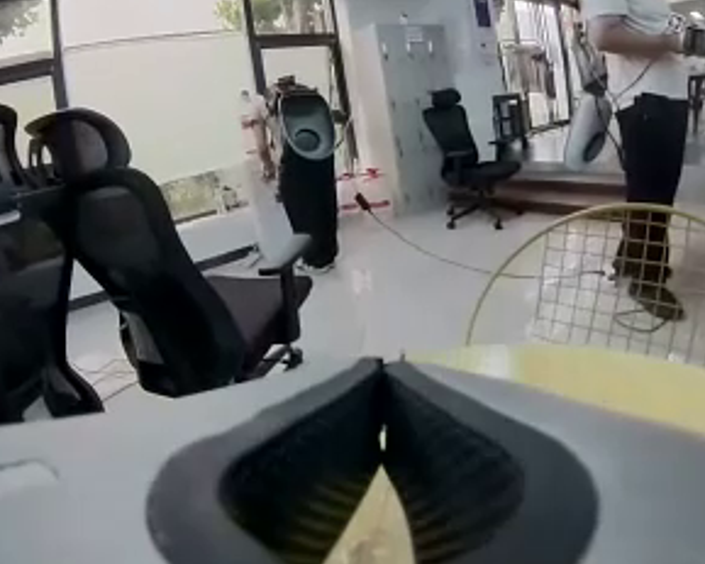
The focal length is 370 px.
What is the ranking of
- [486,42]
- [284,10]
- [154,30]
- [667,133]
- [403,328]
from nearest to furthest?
[667,133], [403,328], [154,30], [284,10], [486,42]

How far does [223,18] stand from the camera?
110.18 inches

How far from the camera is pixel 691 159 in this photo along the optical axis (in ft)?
8.548

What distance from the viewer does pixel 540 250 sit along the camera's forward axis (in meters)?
2.388

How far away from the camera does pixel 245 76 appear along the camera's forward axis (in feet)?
10.172

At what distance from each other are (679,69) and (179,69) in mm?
3650

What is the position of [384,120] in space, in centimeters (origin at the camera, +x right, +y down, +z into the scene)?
(29.8, -151.7, 324.5)

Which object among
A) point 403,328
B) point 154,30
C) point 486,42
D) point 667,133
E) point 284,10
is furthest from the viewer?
point 486,42

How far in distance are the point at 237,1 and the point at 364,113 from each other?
172.5cm

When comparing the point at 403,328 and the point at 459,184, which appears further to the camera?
the point at 459,184

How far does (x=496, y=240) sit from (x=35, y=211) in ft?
8.793

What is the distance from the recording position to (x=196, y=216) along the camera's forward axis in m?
3.378

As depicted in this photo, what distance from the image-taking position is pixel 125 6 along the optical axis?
7.778 feet

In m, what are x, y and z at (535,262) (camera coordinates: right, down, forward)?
(1.202, -0.087, 2.290)

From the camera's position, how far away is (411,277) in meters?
2.455

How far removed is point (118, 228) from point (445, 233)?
2.615 m

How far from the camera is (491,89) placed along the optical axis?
435.5 centimetres

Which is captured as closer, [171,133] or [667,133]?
[667,133]

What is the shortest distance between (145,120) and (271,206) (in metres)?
1.408

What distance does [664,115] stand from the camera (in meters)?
1.094

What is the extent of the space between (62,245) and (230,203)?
2.947 meters

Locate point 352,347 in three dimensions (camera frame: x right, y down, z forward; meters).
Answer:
(-0.001, 0.337, 1.924)
